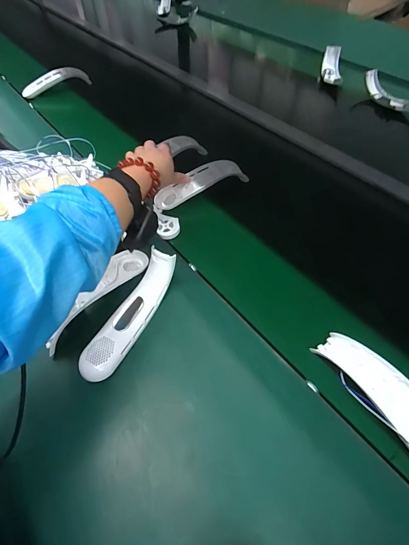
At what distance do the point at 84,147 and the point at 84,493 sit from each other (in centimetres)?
57.3

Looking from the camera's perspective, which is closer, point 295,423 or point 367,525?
point 367,525

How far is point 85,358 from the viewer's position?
1.346 feet

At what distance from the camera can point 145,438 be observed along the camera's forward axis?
1.301ft

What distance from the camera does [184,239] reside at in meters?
0.600

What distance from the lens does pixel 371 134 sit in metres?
0.830

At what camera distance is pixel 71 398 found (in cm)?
41.6

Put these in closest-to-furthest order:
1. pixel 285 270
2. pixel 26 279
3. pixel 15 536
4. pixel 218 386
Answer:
pixel 26 279
pixel 15 536
pixel 218 386
pixel 285 270

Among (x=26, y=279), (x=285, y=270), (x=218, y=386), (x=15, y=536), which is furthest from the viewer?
(x=285, y=270)

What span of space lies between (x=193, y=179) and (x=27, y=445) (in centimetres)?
49.7

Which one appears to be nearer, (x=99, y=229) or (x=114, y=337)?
(x=99, y=229)

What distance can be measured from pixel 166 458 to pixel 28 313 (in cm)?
24.8

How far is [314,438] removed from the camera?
379 mm

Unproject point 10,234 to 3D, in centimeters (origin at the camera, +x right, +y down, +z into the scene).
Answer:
(-17.3, -3.4, 26.2)

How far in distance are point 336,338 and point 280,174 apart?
46.3 centimetres

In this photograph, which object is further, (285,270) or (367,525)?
(285,270)

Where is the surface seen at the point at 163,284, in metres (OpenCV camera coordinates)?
(-0.064, 0.017, 0.473)

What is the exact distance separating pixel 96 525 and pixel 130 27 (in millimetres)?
2121

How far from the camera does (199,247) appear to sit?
0.595m

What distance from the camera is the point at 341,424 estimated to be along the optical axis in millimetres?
385

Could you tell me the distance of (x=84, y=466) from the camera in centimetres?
37.4

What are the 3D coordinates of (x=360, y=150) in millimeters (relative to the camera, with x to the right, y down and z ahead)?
(434, -344, 862)

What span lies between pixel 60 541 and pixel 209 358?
0.807 ft
